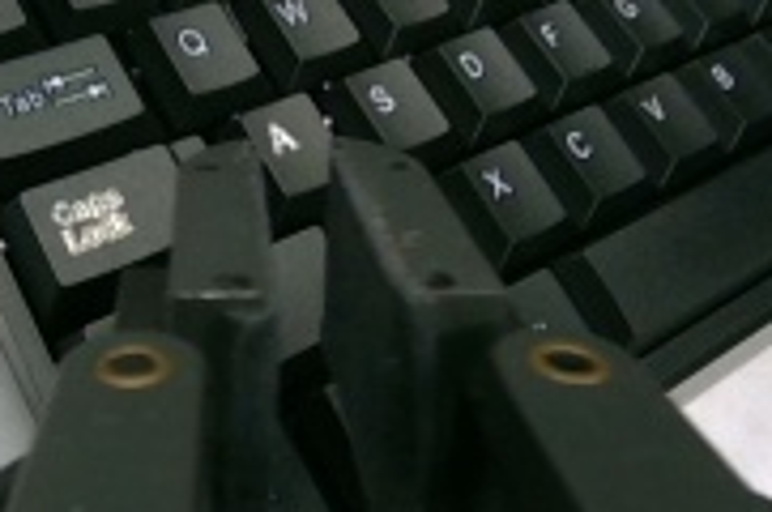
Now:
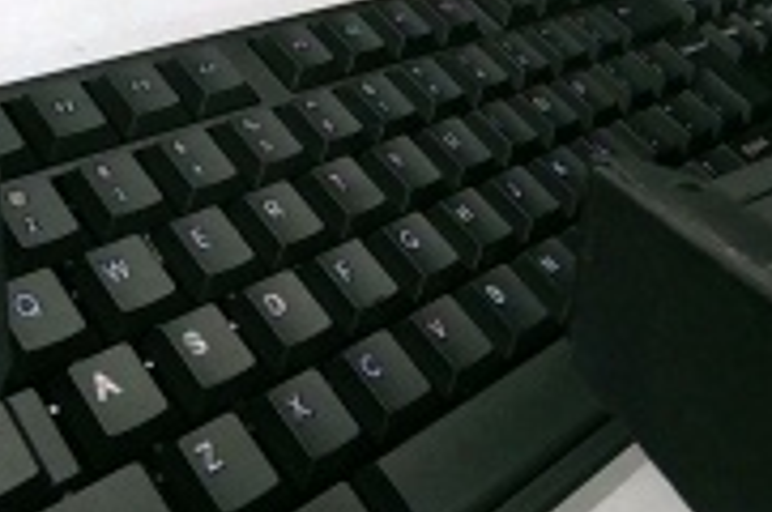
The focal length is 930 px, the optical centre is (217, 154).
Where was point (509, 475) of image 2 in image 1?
[731, 280]
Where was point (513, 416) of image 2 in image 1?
[739, 215]
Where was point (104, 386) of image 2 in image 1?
[280, 139]
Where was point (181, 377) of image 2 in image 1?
[365, 136]
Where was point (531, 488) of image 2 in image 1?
[751, 296]
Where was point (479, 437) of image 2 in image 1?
[700, 234]
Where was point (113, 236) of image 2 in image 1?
out of view
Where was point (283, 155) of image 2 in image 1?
out of view
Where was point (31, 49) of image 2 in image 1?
out of view
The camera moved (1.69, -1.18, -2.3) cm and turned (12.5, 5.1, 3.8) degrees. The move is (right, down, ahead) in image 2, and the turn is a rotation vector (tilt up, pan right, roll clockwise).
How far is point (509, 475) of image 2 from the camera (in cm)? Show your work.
Match in image 1: (731, 280)
Lens distortion: small
With the camera's turn undone = (731, 280) rotated by (-12.5, -5.1, -3.8) degrees = (664, 453)
Parallax in x = 664 - 509 = 155 px
Pixels from centre = 664 - 217 = 447 px
Depth = (focal length * move right - pixels from centre * move ahead) / parallax = (930 * 1.69 - 447 * (-2.3)) / 155 = (1571.7 - (-1028.1)) / 155 = 2599.8 / 155 = 16.8 cm
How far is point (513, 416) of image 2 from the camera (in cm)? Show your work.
Match in image 1: (739, 215)
Lens distortion: small
With the camera's turn undone = (739, 215) rotated by (-12.5, -5.1, -3.8) degrees = (660, 385)
Parallax in x = 660 - 513 = 147 px
Pixels from centre = 660 - 217 = 443 px
Depth = (focal length * move right - pixels from centre * move ahead) / parallax = (930 * 1.69 - 443 * (-2.3)) / 147 = (1571.7 - (-1018.9)) / 147 = 2590.6 / 147 = 17.6 cm
